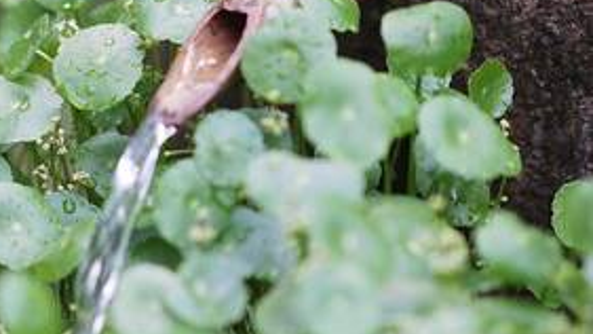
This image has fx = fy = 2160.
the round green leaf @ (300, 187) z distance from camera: 26 inches.
